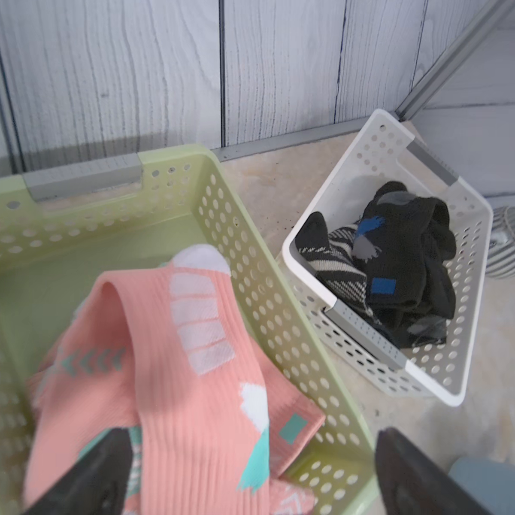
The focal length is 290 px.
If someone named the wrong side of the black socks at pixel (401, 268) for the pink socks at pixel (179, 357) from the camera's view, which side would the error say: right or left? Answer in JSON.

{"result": "right"}

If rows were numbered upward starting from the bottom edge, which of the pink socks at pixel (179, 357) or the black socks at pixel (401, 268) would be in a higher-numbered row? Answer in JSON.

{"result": "the black socks"}

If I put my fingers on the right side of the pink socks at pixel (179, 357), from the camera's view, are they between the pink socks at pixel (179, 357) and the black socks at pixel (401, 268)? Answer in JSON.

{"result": "yes"}

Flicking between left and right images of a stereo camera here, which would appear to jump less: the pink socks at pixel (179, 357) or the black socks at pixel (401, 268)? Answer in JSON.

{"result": "the black socks"}

